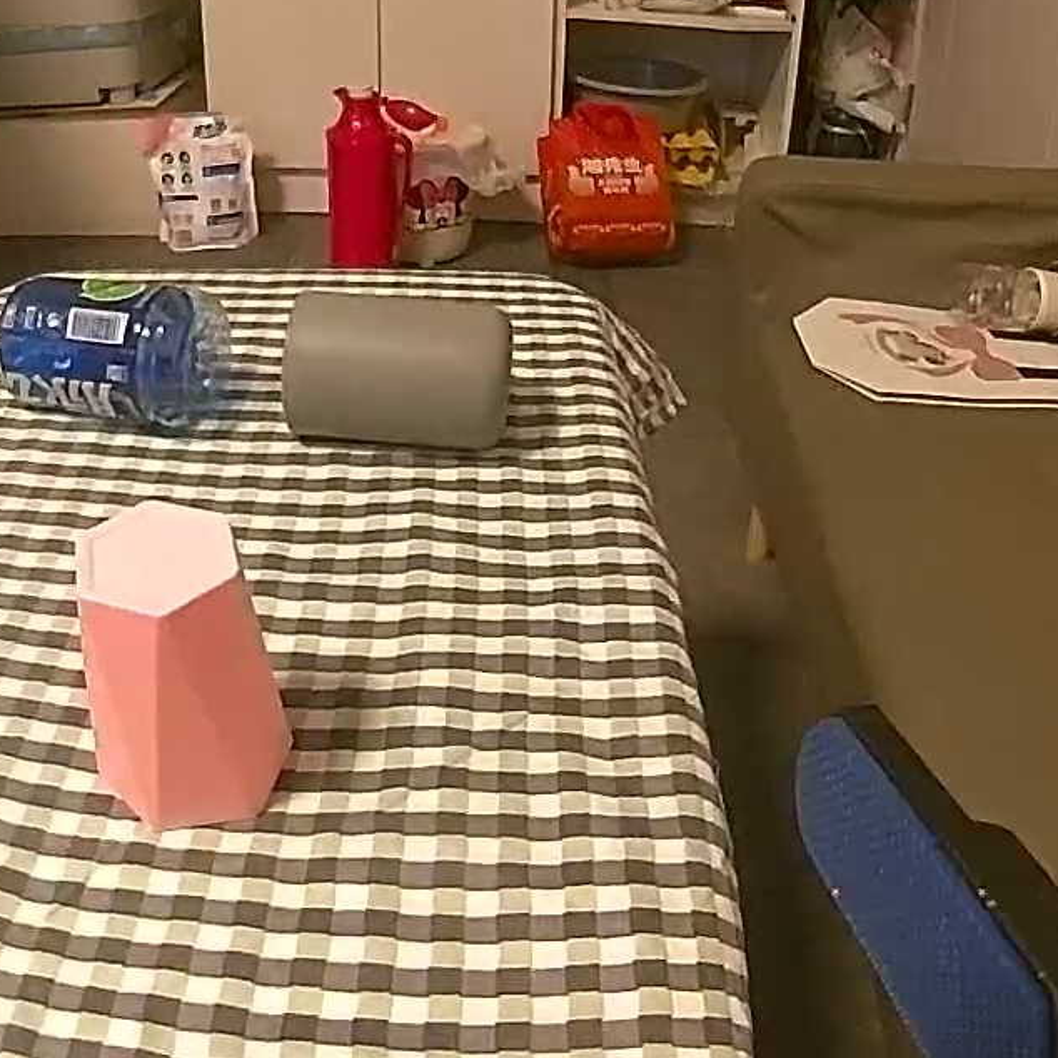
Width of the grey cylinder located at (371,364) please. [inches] 2.7 inches
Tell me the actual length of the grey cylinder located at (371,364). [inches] 4.0 inches
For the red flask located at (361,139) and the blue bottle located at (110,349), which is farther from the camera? the red flask
